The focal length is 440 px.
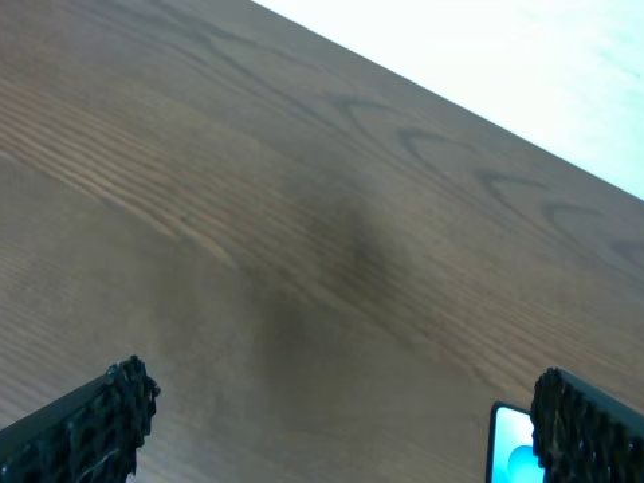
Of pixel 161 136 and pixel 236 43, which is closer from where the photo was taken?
pixel 161 136

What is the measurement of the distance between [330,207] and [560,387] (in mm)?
376

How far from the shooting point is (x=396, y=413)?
374mm

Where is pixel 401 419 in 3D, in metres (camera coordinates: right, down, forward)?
(0.069, 0.154, 0.373)

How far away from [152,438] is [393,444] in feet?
0.625

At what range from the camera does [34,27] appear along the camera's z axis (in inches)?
18.79

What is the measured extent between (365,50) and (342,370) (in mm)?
417

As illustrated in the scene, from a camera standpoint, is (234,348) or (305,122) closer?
(234,348)

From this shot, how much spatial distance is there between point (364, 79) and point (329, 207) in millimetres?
208

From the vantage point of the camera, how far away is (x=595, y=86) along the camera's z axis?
1.613 ft

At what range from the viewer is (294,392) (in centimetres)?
36.3

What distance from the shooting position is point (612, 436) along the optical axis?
7.3 centimetres

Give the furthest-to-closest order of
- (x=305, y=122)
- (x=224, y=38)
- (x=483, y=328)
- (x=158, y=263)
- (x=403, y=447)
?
(x=224, y=38) → (x=305, y=122) → (x=483, y=328) → (x=158, y=263) → (x=403, y=447)

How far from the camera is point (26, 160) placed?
1.326 ft

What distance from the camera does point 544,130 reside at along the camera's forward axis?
1.840 ft

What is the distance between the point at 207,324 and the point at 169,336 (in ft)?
0.101

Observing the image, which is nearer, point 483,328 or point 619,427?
point 619,427

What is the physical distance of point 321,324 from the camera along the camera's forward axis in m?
0.396

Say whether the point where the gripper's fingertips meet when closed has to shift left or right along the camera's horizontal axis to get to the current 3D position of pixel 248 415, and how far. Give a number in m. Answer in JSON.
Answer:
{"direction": "left", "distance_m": 0.061}

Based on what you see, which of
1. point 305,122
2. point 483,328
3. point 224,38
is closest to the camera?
point 483,328

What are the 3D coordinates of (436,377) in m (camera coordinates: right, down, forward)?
(0.106, 0.126, 0.397)

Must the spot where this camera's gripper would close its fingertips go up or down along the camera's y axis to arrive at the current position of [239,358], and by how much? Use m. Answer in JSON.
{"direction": "down", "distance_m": 0.064}

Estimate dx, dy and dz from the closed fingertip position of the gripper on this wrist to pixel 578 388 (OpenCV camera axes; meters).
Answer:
(0.048, -0.004, -0.010)

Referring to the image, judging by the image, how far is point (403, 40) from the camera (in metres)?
0.544

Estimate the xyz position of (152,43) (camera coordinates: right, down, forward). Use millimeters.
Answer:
(-194, -227, 506)

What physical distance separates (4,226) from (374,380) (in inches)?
13.37

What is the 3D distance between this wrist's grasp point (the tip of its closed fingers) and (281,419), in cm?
28.1
